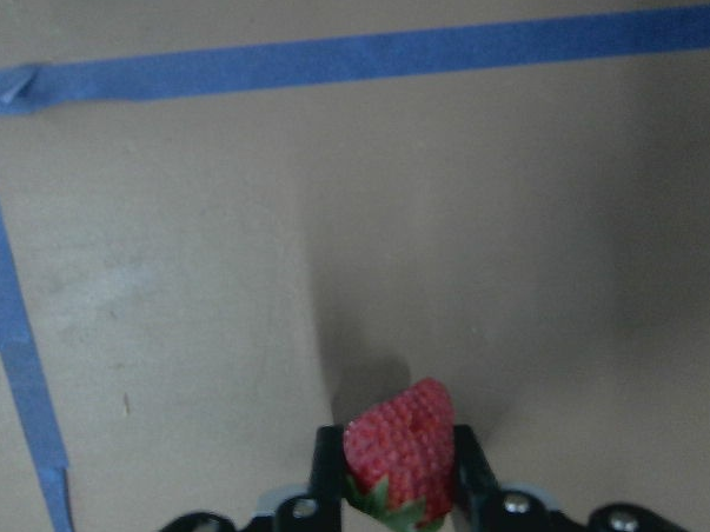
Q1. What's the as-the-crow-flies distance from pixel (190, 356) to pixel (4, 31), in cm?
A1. ~8.9 centimeters

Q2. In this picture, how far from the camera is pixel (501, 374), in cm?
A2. 15.5 centimeters or so.

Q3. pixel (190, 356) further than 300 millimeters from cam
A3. Nope

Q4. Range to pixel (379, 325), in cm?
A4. The depth is 14.9 centimeters.

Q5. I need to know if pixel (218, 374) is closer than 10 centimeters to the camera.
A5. Nope

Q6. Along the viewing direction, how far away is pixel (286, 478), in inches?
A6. Close to 6.3 inches.

